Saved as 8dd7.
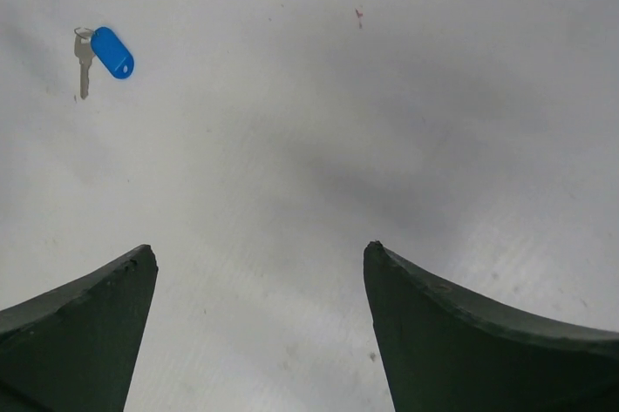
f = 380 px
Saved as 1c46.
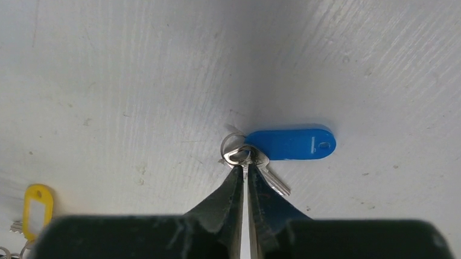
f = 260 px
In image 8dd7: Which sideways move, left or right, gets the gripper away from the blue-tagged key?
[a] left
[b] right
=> b
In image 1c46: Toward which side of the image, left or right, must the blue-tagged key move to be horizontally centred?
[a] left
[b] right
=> a
